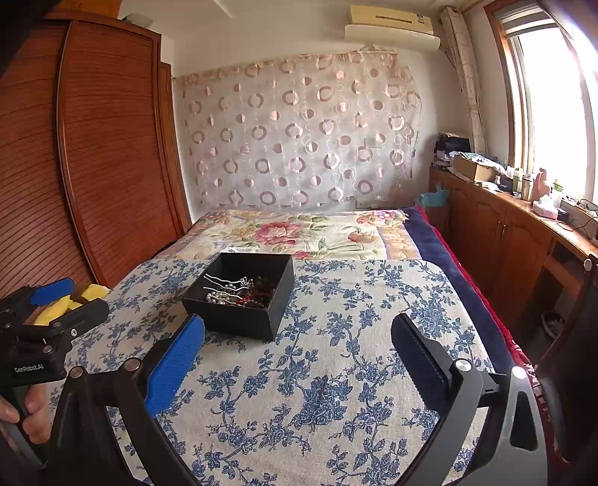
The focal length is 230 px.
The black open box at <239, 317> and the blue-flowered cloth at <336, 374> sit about 13.2 cm from each other.
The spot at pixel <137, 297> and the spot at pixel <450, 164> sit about 221.5 cm from each other.
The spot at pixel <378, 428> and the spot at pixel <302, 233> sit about 113.0 cm from each other.
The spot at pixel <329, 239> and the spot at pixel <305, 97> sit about 140.8 cm from each other.
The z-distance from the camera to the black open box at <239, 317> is 26.7 cm.
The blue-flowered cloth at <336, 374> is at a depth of 22.8 cm.
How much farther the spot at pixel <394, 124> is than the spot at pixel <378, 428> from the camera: 154.3 cm.
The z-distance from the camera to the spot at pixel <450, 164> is 158.0 cm.
